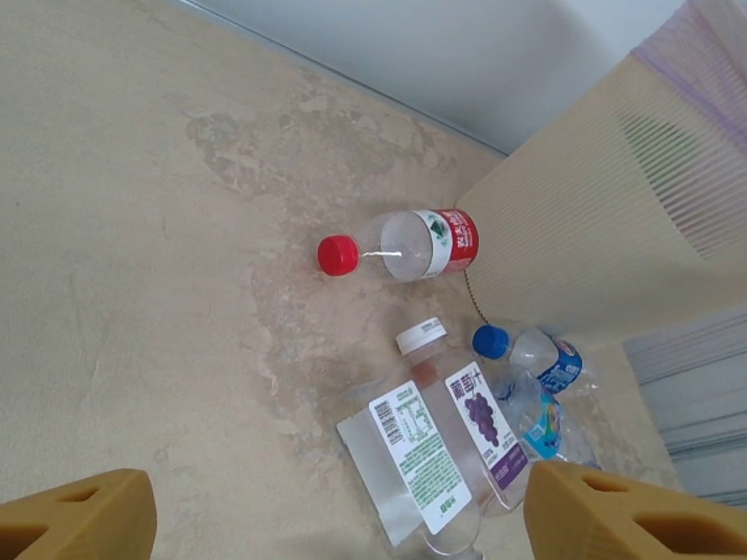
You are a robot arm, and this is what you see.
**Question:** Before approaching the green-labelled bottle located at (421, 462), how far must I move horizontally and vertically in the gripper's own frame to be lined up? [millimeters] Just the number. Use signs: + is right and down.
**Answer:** (+59, +178)

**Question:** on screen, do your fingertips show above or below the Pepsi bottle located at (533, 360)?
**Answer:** Below.

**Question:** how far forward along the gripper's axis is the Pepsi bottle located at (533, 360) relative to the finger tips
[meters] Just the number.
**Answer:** 0.346

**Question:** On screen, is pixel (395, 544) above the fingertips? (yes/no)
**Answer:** No.

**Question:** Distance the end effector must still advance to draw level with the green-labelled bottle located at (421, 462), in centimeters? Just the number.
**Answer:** 19.3

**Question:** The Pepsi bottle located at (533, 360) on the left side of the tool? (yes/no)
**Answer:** No.

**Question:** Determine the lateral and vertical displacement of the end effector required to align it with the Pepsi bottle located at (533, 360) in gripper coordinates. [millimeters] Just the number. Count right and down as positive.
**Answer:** (+191, +195)

